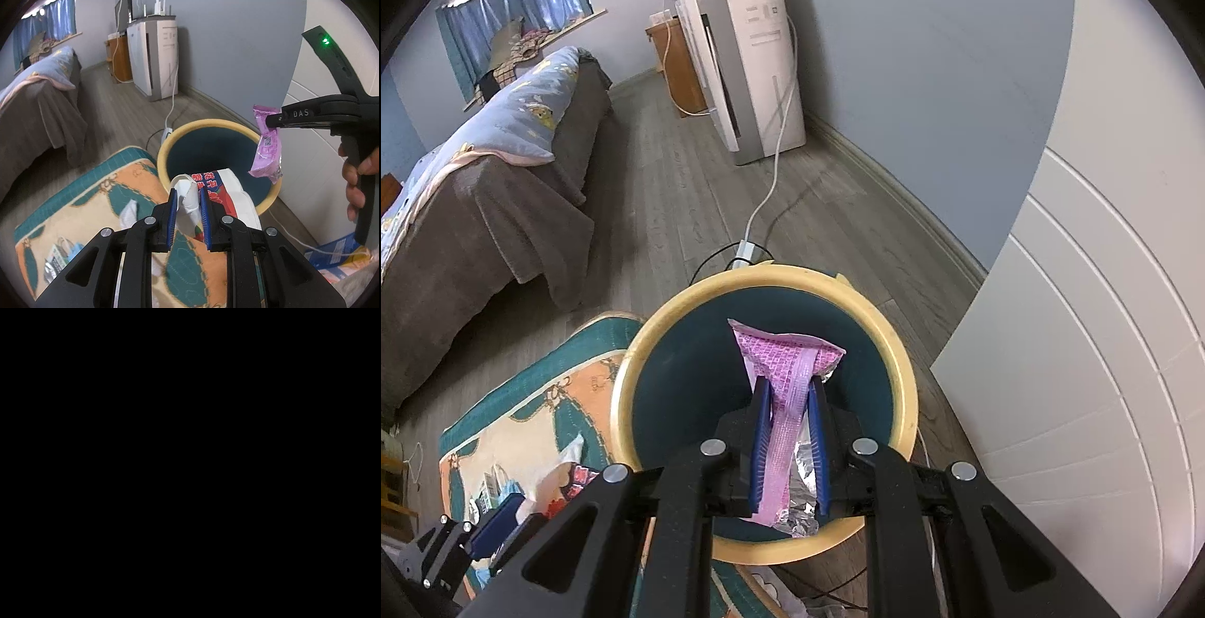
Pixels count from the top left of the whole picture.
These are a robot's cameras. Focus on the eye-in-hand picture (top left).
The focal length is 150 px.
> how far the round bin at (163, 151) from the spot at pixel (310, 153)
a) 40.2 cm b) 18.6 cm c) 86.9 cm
a)
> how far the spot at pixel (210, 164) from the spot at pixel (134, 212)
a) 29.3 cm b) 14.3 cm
a)
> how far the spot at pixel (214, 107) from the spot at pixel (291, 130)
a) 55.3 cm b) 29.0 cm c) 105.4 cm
a)
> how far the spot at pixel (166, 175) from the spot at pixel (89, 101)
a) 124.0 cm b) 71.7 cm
a)
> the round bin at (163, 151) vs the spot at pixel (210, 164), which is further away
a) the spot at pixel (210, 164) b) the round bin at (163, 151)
a)
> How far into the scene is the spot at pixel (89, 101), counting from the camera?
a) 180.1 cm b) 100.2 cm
b)
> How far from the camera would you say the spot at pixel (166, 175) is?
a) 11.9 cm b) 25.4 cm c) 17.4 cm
b)
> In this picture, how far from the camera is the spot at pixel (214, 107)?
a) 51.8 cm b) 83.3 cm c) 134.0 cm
b)
